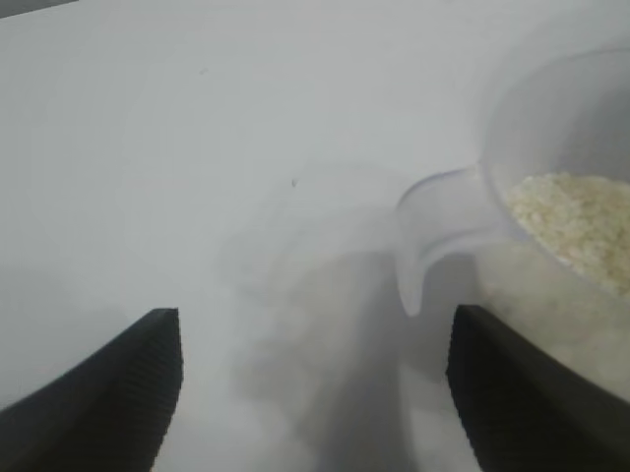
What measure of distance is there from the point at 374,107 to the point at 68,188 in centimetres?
14.9

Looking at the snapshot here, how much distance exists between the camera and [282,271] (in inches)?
7.44

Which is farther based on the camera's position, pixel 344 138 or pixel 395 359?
pixel 344 138

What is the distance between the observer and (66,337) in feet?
0.61

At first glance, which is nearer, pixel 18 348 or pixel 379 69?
pixel 18 348

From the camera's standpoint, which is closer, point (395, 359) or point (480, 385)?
point (480, 385)

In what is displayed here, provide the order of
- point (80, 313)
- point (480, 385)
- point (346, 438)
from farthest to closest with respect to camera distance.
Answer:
point (80, 313), point (346, 438), point (480, 385)

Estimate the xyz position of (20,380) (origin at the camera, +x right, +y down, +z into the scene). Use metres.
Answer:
(-0.103, 0.054, 0.175)

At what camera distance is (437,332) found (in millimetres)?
163

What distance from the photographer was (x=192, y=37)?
30.9cm

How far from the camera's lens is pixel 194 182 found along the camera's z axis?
0.23 meters

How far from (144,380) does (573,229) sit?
10.6cm

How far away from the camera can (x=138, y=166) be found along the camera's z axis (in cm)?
24.3

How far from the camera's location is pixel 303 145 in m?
0.23

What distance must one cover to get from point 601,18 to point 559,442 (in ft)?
0.82

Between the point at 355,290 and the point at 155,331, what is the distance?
0.285 feet

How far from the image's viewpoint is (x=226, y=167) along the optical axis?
23.3 centimetres

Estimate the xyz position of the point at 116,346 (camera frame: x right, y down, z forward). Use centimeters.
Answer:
(-3.9, 2.4, 9.8)

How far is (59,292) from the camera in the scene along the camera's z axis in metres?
0.20

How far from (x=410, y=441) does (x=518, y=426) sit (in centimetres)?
6.1

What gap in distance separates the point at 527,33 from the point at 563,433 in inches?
9.28

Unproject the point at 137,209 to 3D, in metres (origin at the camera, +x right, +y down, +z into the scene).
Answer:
(-0.081, -0.006, 0.224)

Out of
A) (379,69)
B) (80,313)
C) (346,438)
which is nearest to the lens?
(346,438)
